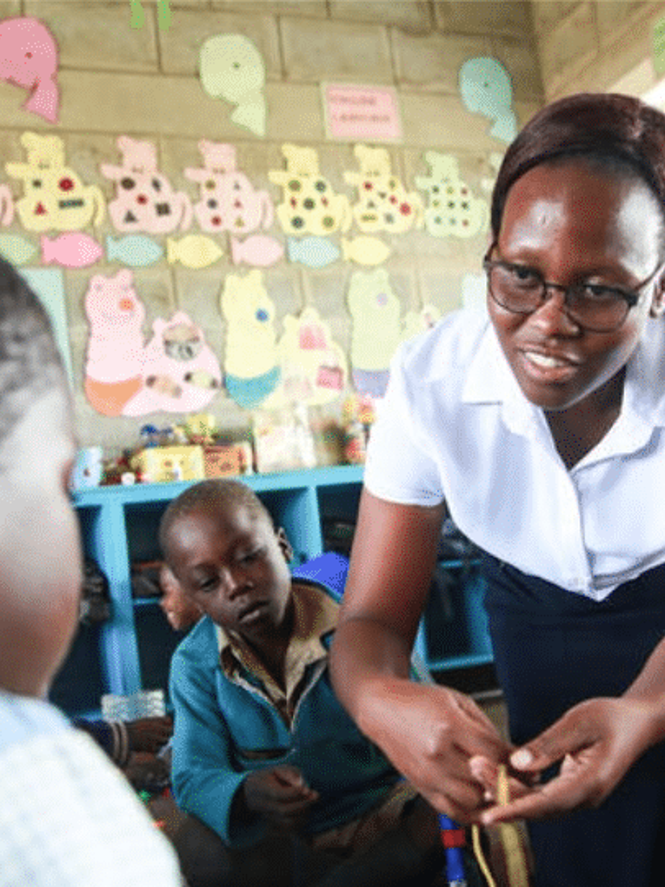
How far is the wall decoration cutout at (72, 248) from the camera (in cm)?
456.1
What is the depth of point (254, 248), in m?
4.859
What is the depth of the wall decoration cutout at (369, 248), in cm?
505.5
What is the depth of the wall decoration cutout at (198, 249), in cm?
475.4
